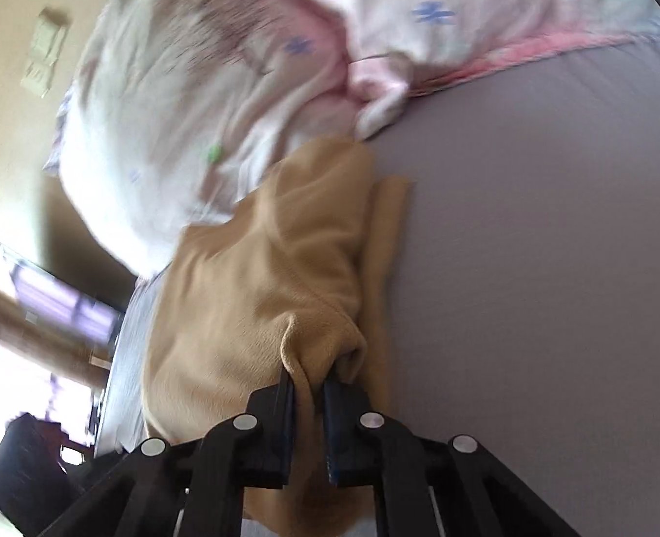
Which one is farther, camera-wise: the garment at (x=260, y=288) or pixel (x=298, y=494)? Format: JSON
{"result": "garment at (x=260, y=288)"}
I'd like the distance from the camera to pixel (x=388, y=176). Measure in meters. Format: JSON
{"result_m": 0.195}
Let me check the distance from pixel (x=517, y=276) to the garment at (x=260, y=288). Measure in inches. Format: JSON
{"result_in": 4.8}
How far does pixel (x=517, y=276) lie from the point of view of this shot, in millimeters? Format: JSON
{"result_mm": 118}
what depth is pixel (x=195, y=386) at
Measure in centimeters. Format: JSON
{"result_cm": 15.4}
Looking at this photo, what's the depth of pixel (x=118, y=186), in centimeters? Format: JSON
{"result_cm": 29.9}
